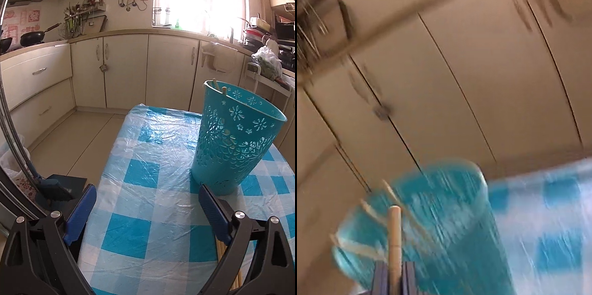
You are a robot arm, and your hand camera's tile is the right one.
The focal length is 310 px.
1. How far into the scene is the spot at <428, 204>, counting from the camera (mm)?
Roughly 296 millimetres from the viewpoint.
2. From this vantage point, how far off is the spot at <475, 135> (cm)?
125.6 centimetres.
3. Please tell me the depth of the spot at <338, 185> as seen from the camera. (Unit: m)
About 1.475 metres.
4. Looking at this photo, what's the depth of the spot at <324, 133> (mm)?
Close to 1447 millimetres.
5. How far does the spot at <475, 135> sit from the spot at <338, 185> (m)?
Estimated: 0.719 metres.
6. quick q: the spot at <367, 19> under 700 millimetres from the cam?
No
